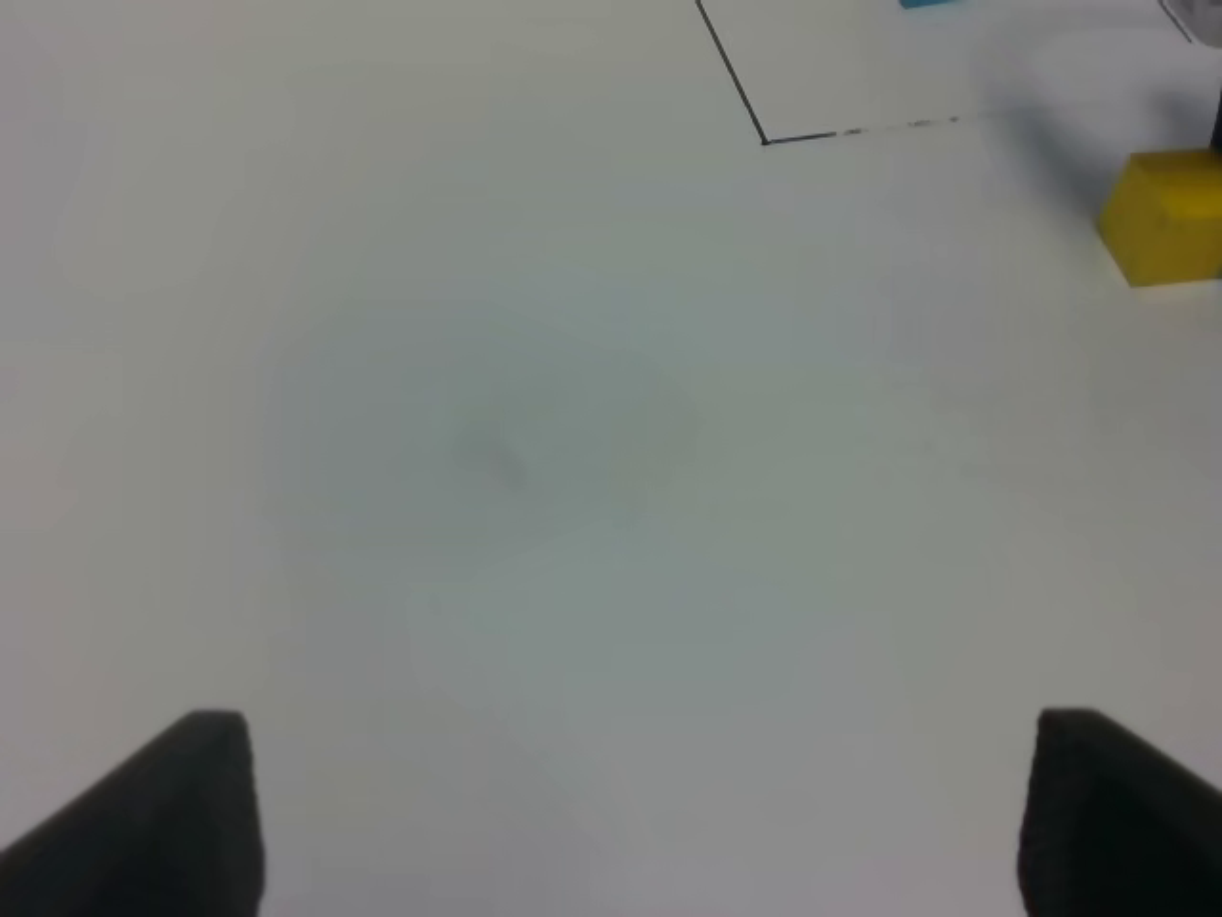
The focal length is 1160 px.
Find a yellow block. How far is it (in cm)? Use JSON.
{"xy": [1159, 224], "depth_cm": 44.1}
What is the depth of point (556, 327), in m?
0.438
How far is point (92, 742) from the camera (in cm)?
34.4
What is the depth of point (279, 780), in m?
0.335
